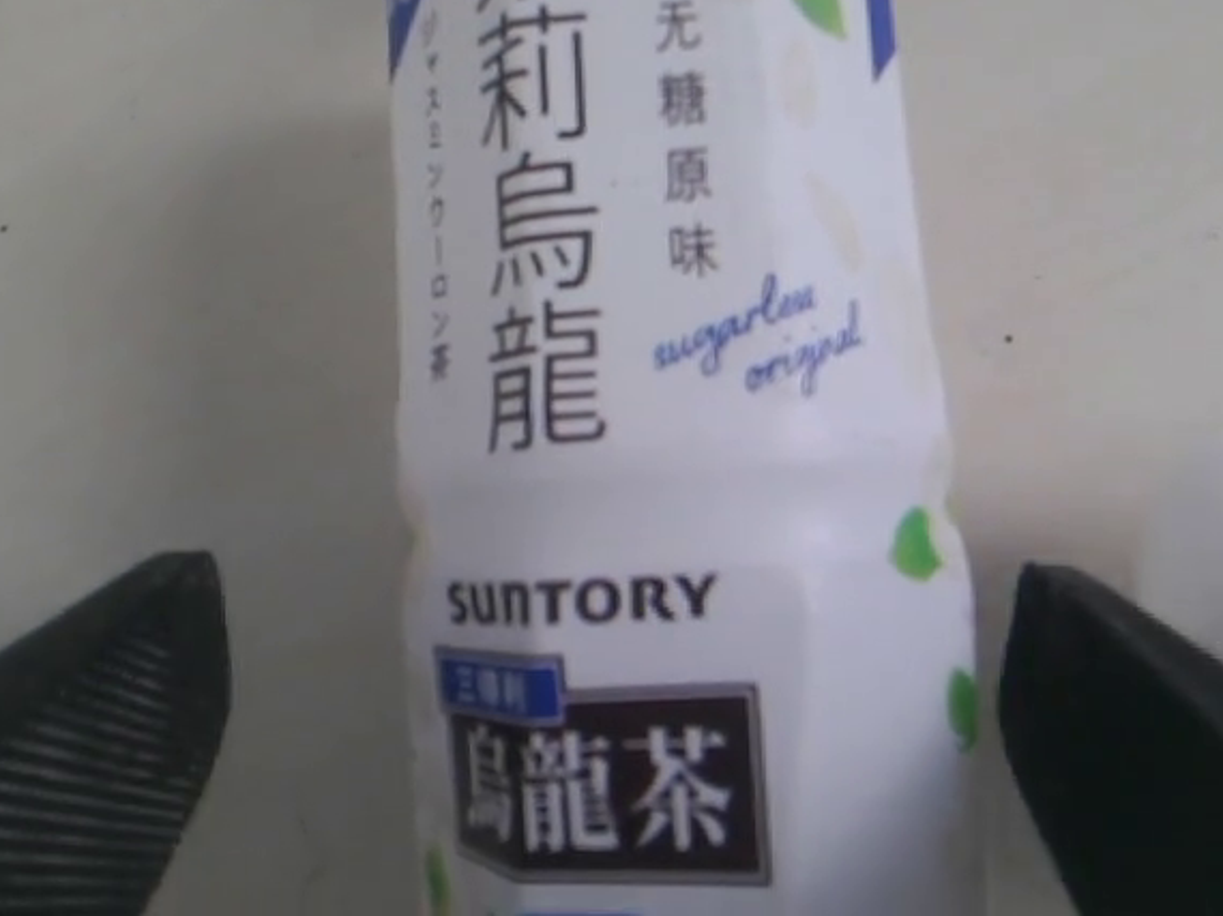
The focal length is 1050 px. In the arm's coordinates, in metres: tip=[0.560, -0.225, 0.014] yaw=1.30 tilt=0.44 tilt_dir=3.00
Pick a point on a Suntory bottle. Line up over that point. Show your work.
Suntory bottle: pixel (666, 423)
Going straight down, the gripper lands at: (631, 634)
Gap right in the picture ≈ 0.004 m
Gap up in the picture ≈ 0.024 m
Picture right, in the arm's axes = (cos(yaw), sin(yaw)) = (cos(1.30), sin(1.30)) = (0.267, 0.964)
Picture up, in the arm's axes = (-sin(yaw), cos(yaw)) = (-0.964, 0.267)
Move = gap right × picture right + gap up × picture up = 0.004 × (0.267, 0.964) + 0.024 × (-0.964, 0.267) = (-0.022, 0.010) m
Target = tip + move = (0.560, -0.225) + (-0.022, 0.010) = (0.538, -0.215) m
Distance to move = √((-0.022)² + 0.010²) = 0.024 m
Already lined up (within 0.02 m)? 0.024 ≥ 0.02, so no
